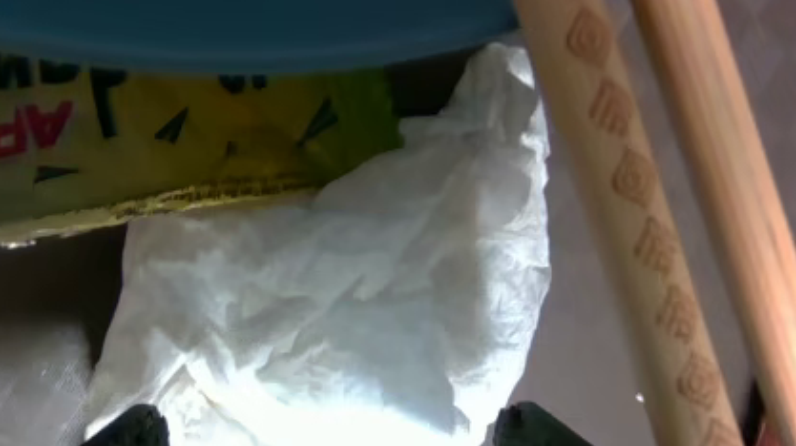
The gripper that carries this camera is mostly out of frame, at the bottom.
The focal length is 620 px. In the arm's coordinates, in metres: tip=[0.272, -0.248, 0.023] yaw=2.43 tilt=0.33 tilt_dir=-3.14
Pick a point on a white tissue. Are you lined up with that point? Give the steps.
White tissue: at (319, 334)
Where the gripper would land: (312, 416)
Offset right in the image ≈ 0.000 m
Offset up in the image ≈ 0.015 m
Image right, in the arm's axes = (cos(yaw), sin(yaw)) = (cos(2.43), sin(2.43)) = (-0.757, 0.653)
Image up, in the arm's axes = (-sin(yaw), cos(yaw)) = (-0.653, -0.757)
Move = offset right × image right + offset up × image up = 0.000 × (-0.757, 0.653) + 0.015 × (-0.653, -0.757) = (-0.010, -0.011) m
Goal = tip + move = (0.272, -0.248) + (-0.010, -0.011) = (0.262, -0.259) m
Length of the move = √((-0.010)² + (-0.011)²) = 0.015 m
Lined up (within 0.02 m)? 0.015 < 0.02, so yes
